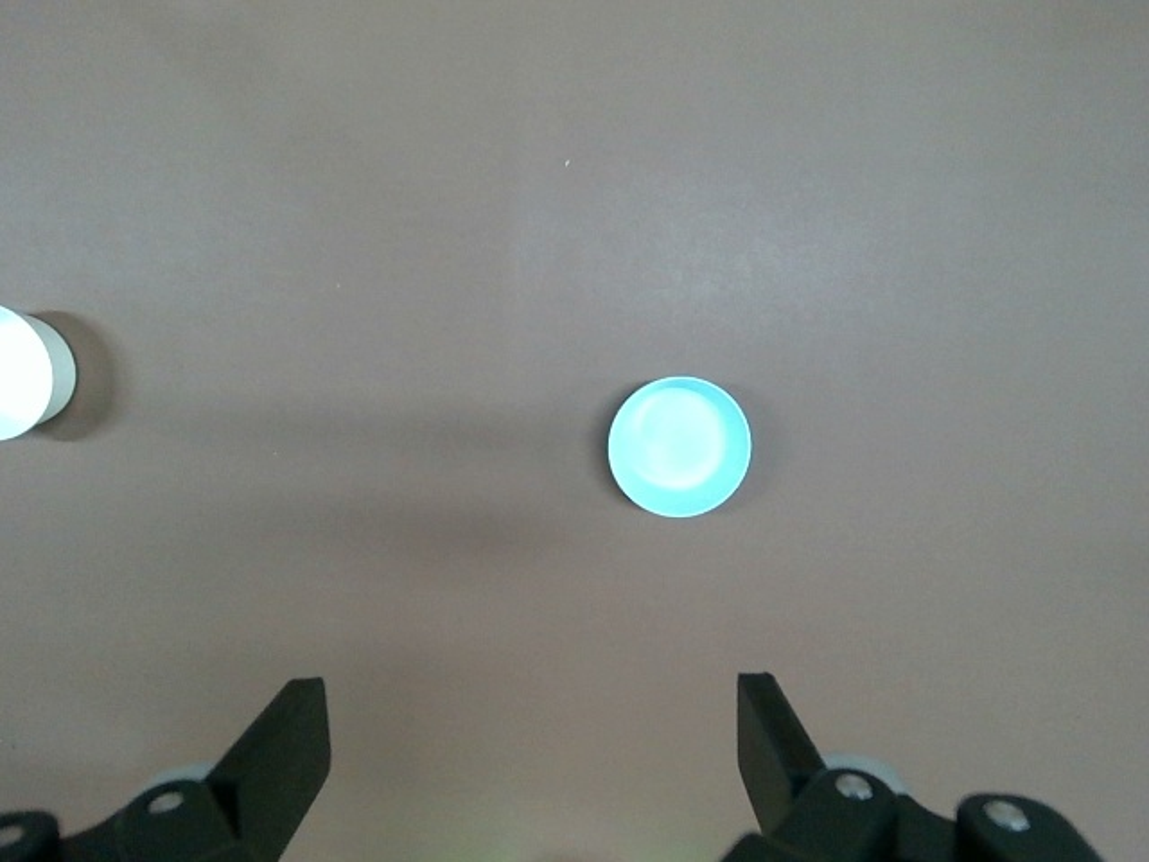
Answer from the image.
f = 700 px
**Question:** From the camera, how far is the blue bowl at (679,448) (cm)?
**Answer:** 62.7 cm

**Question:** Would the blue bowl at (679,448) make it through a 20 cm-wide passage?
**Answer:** yep

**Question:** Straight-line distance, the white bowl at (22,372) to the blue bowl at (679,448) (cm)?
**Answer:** 56.5 cm

